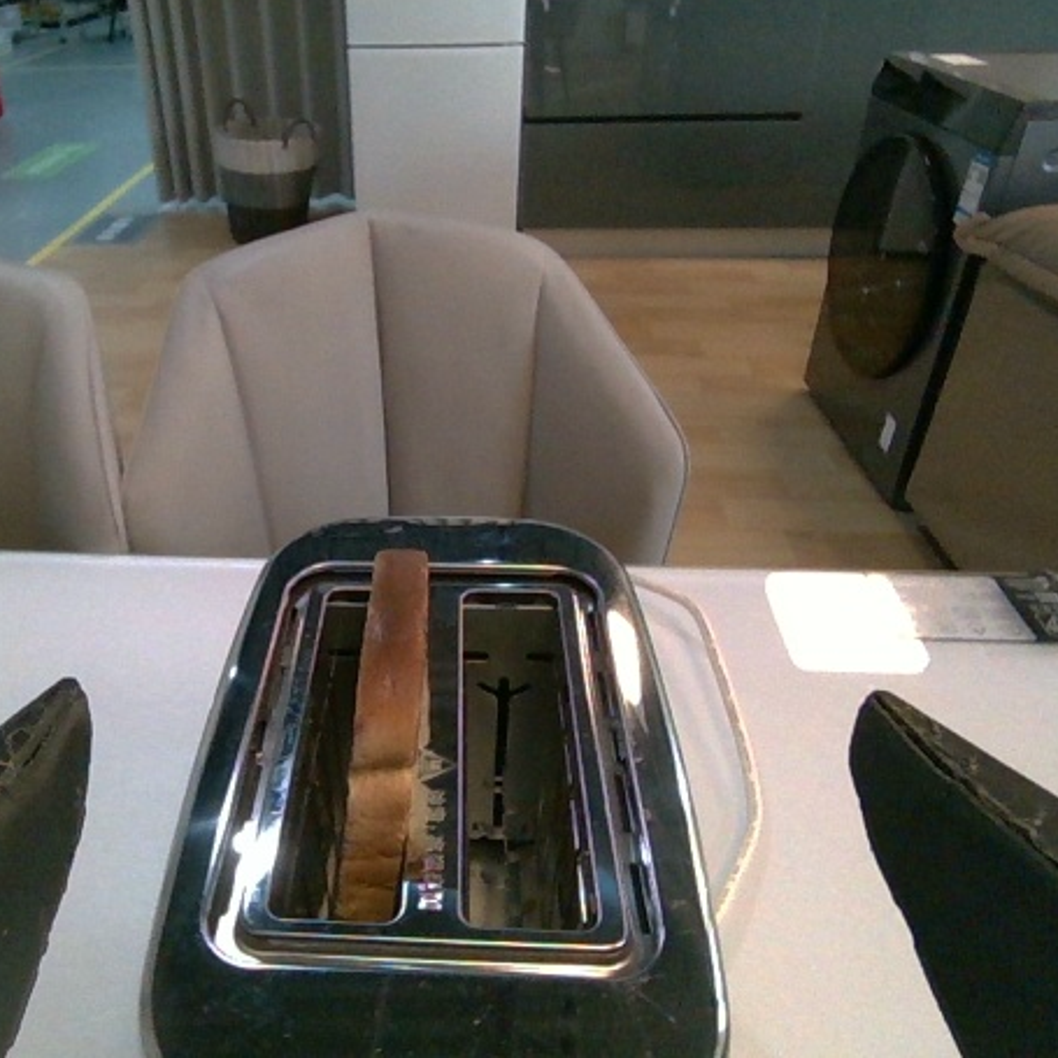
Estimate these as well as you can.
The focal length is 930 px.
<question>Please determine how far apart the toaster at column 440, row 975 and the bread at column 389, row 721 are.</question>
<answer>3 inches</answer>
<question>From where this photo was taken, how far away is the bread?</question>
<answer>11 inches</answer>
